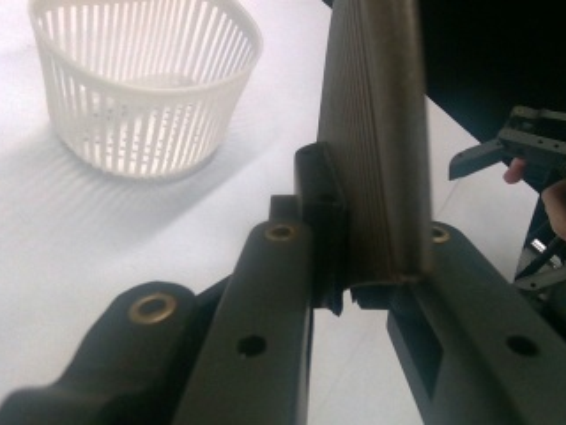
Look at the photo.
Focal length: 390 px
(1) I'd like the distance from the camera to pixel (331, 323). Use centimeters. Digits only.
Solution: 28.2
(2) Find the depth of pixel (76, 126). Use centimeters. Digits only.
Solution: 24.2
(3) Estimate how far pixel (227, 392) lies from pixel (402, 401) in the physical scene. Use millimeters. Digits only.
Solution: 266
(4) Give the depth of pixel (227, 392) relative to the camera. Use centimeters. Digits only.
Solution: 4.9
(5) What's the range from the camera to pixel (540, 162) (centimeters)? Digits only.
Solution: 25.8
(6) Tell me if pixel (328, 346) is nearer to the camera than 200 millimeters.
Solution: No
